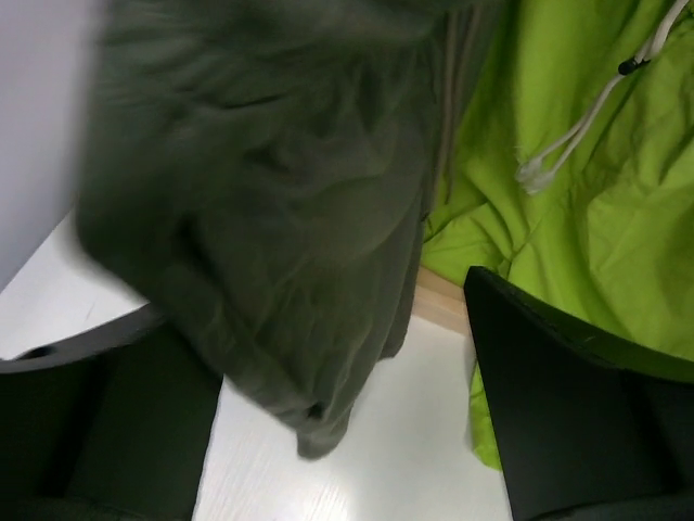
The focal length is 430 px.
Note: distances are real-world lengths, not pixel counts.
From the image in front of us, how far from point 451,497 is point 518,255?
0.27 metres

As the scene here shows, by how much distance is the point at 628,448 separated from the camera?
0.07 meters

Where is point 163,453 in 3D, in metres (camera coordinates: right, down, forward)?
(-0.045, 0.046, 0.098)

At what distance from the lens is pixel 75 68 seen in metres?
0.58

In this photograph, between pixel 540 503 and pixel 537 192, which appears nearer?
pixel 540 503

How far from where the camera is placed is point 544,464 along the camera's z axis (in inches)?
3.73

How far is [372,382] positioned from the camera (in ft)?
1.66

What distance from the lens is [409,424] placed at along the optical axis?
1.569 ft

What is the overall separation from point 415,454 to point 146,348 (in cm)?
43.6

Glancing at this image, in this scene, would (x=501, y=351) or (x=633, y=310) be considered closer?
(x=501, y=351)

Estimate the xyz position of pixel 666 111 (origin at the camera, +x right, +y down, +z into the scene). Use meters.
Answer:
(0.214, -0.101, 0.273)

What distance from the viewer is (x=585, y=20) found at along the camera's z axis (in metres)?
0.30

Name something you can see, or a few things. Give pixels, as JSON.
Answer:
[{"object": "grey fabric", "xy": [272, 228]}]

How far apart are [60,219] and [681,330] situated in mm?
759

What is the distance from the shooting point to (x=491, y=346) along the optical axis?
12.7cm

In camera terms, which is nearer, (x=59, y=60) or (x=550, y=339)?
(x=550, y=339)

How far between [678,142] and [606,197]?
2.64 inches

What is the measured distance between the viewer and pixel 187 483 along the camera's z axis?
0.368 ft
